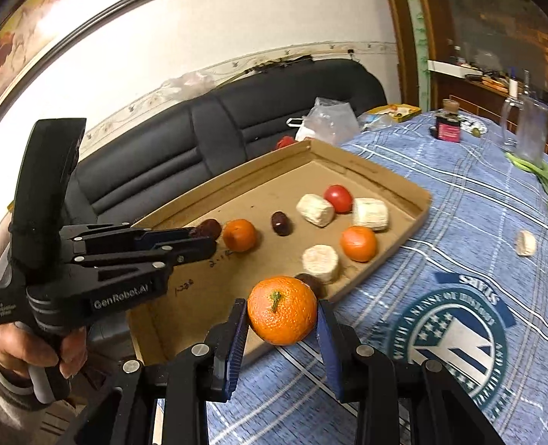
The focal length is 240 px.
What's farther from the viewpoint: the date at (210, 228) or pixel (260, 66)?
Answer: Pixel (260, 66)
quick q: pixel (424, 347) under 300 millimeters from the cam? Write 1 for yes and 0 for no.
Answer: 1
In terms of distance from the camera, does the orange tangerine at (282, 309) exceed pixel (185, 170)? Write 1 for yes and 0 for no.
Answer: 0
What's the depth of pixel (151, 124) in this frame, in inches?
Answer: Approximately 35.7 inches
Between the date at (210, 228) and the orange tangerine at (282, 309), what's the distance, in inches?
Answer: Approximately 4.4 inches
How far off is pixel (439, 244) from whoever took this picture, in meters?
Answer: Approximately 0.197 meters
